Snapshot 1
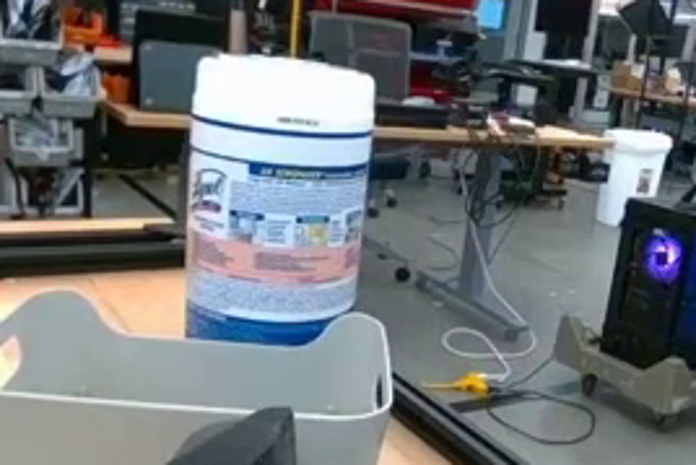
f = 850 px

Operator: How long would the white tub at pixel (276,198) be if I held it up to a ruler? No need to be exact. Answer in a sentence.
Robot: My estimate is 0.17 metres.
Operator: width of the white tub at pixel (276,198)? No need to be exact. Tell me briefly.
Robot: About 0.11 metres, judging by the image.
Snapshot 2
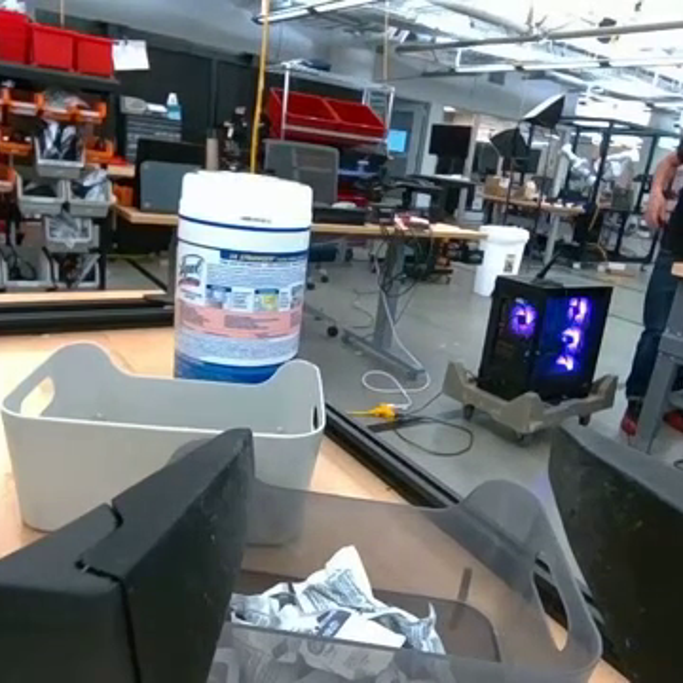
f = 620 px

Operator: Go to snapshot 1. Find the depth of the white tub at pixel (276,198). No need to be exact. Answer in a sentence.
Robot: I'd estimate 0.49 metres.
